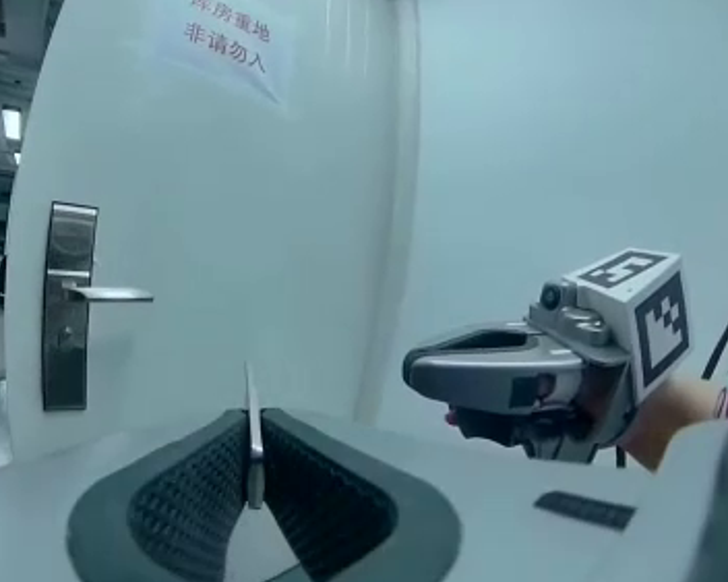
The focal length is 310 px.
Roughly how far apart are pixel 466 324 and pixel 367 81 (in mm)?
724

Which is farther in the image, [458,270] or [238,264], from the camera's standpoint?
[458,270]

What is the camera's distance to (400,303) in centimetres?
95.6

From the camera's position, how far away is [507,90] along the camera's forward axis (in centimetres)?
79.6

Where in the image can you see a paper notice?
(232, 40)

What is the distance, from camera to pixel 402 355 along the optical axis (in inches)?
37.56

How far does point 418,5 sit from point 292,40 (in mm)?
604

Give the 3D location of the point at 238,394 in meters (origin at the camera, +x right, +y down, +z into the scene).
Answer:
(-0.256, 0.230, 0.623)

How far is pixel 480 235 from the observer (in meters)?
0.857

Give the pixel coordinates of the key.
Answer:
(255, 440)

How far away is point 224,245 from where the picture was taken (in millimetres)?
540

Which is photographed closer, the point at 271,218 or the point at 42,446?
the point at 42,446

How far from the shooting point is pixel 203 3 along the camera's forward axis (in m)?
0.406

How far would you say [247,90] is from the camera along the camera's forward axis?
522 mm

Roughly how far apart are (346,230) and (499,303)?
1.435ft

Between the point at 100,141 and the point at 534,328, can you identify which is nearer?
the point at 534,328

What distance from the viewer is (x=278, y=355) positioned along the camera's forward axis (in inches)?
27.36

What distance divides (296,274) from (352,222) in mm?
228

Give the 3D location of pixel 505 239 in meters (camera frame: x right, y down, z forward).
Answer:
(0.371, -0.126, 0.831)
